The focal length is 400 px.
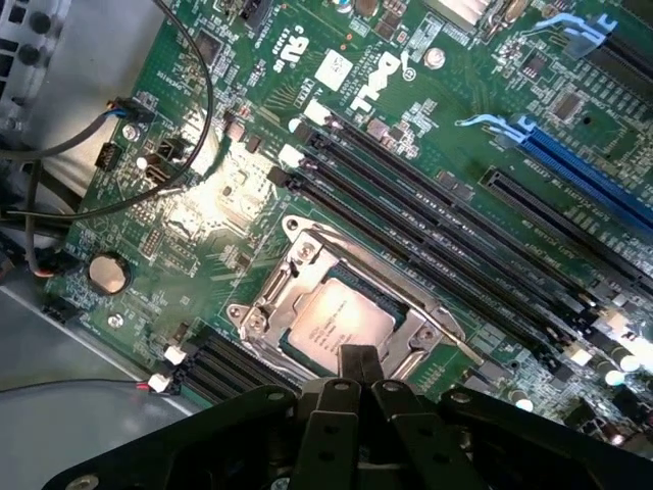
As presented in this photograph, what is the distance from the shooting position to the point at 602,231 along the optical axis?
170 mm

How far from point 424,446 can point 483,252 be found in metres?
0.115

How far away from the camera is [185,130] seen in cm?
18.5

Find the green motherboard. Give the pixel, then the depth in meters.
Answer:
[429, 123], 0.169 meters

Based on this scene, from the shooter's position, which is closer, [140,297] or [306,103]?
[306,103]

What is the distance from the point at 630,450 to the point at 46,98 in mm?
338

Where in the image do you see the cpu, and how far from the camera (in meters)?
(337,322), 0.190 meters

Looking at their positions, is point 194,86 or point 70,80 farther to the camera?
point 70,80

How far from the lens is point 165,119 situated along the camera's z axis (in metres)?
0.185

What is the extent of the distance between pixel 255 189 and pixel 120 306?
0.102m

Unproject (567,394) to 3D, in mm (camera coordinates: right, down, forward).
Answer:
(116, 70, 191)

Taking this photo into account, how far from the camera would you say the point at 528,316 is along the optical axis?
180 mm

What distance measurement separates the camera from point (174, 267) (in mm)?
205

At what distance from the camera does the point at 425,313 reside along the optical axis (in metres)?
0.188

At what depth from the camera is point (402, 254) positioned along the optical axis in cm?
18.1

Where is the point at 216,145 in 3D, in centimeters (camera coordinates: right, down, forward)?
(-5.0, -4.8, 18.4)

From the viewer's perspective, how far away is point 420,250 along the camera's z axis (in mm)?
180

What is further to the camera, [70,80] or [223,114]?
[70,80]

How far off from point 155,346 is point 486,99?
0.204 metres
